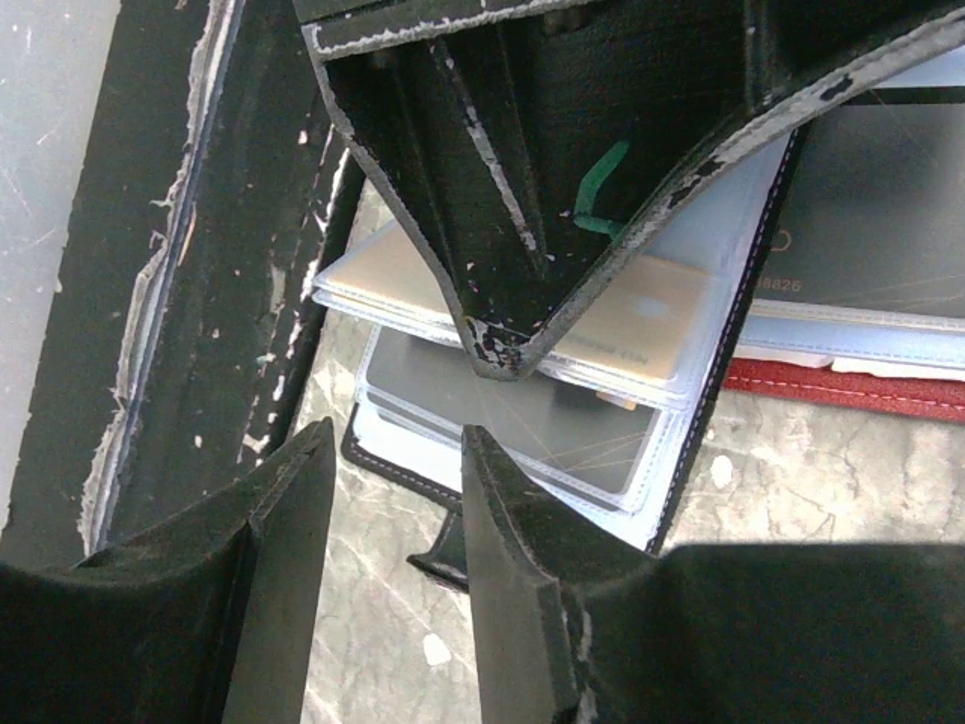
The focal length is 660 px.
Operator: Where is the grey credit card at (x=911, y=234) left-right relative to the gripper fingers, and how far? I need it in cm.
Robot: Right: 12.5 centimetres
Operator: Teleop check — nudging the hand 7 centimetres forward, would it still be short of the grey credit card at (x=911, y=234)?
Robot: No
